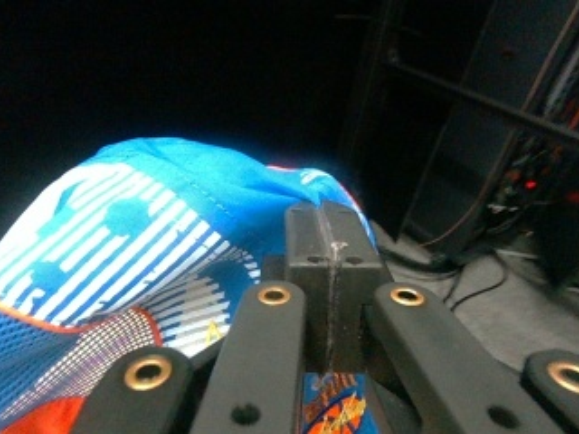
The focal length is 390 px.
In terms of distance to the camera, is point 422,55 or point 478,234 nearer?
point 422,55

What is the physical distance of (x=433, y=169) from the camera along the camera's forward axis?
1466 millimetres

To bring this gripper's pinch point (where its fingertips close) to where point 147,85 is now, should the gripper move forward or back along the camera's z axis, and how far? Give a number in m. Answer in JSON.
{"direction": "forward", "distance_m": 0.946}

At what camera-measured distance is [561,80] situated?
1657 mm

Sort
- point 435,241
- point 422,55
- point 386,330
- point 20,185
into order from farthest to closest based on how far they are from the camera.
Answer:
point 435,241 → point 422,55 → point 20,185 → point 386,330

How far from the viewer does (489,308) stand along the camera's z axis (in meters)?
1.565

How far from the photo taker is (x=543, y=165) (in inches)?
68.77

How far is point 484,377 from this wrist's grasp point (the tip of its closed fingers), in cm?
6.4

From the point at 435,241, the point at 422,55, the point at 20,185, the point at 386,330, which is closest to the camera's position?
the point at 386,330

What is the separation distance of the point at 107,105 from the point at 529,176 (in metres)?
1.732

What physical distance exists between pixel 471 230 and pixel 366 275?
159.3cm

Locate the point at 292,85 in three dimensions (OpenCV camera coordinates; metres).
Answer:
(0.008, -0.428, 1.283)

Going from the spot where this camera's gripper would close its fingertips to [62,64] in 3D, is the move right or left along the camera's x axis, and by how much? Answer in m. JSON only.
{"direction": "left", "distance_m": 0.554}

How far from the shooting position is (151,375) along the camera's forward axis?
6.0 cm

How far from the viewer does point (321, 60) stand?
1.277 meters

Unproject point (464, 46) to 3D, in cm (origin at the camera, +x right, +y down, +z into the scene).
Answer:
(49.8, -48.9, 113.2)

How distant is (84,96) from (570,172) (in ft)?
5.888

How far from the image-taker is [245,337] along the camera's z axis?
0.202 feet

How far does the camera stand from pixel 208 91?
1.153m

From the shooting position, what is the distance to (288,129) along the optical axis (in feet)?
4.547

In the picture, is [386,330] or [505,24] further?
[505,24]

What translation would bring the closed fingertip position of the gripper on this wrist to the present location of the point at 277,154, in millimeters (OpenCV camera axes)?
(-49, -234, 1321)

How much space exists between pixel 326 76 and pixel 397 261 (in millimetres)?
828

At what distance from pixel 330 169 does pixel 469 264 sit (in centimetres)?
78.5

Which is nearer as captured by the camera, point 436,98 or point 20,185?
point 20,185

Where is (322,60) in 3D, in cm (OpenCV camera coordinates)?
(10.8, -50.9, 128.0)

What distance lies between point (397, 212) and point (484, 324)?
1.719 ft
